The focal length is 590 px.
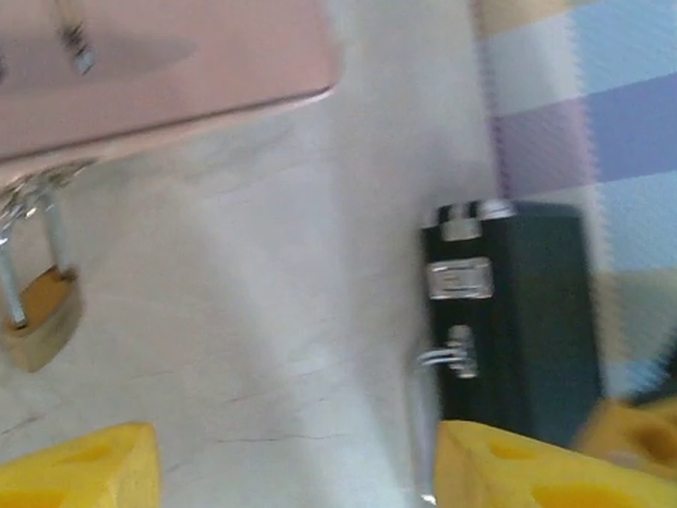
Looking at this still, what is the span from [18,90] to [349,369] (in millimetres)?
266

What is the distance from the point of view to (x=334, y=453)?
1.089 ft

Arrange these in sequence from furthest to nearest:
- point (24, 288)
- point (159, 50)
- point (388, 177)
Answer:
point (388, 177)
point (24, 288)
point (159, 50)

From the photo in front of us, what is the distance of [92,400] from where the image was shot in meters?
0.22

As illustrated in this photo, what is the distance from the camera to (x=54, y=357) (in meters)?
0.21

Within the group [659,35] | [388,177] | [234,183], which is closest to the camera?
[234,183]

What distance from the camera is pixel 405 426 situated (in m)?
0.40

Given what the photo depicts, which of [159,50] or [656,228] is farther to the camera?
[656,228]

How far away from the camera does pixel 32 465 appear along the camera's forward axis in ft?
0.24

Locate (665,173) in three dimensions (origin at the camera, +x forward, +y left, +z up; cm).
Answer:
(56.5, -30.3, 7.6)

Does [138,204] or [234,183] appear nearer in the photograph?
[138,204]

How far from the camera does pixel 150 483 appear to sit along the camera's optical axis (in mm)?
87

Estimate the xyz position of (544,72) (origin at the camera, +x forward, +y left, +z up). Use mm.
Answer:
(615, -211, 187)

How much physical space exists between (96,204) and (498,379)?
28.6 cm

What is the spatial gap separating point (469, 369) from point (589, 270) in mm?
207

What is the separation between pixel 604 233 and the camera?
0.60m

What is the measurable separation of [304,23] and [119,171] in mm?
97

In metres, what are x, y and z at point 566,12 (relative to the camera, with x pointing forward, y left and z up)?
(0.596, -0.228, 0.242)

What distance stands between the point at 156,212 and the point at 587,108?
492mm

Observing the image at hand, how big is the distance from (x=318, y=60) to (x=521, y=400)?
28.2 centimetres

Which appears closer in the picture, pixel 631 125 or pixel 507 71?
pixel 631 125

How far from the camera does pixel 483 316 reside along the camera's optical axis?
403 mm

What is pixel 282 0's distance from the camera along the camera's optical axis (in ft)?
0.65
